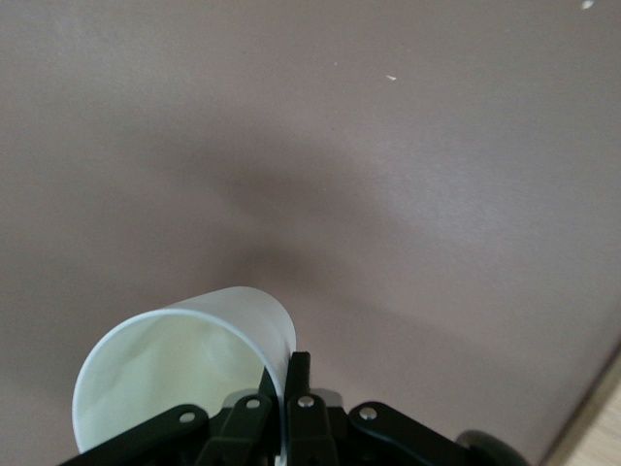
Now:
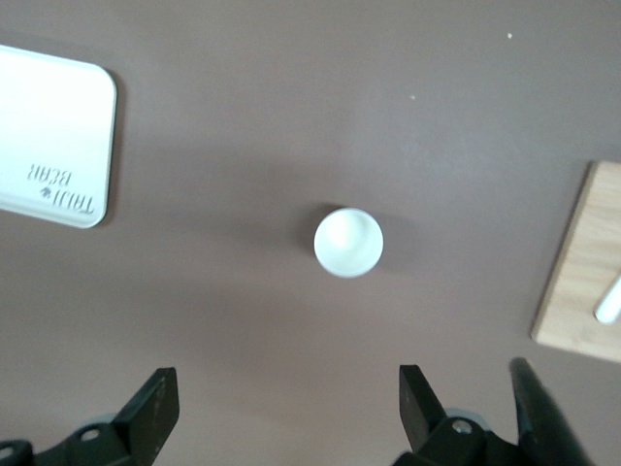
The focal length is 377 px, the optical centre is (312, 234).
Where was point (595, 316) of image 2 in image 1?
out of view
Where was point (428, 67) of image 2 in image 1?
[428, 28]
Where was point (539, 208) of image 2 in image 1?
[567, 321]
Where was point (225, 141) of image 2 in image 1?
[56, 79]
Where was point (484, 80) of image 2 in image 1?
[522, 73]
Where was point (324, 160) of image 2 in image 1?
[216, 152]
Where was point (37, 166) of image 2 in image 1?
out of view
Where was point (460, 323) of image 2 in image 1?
out of view
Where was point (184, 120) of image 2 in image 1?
out of view
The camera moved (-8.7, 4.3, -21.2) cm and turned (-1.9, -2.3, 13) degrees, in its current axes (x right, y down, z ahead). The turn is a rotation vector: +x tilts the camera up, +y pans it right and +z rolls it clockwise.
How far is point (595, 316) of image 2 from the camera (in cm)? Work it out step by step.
Same point in image 1: out of view, so can't triangulate
Depth by eye ≈ 47.3 cm
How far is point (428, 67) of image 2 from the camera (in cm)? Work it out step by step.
Same point in image 1: (428, 28)
Lens distortion: small
With the camera's turn undone = (428, 28) rotated by (1.9, 2.3, -13) degrees = (395, -14)
Parallax in y = -14 - 67 = -81 px
Pixels from centre = -14 - 234 = -248 px
Depth = (focal length * move down - pixels from centre * move ahead) / parallax = (377 * 4.3 - (-248) * (-21.2)) / (-81) = (1621.1 - 5257.6) / (-81) = -3636.5 / (-81) = 44.9 cm
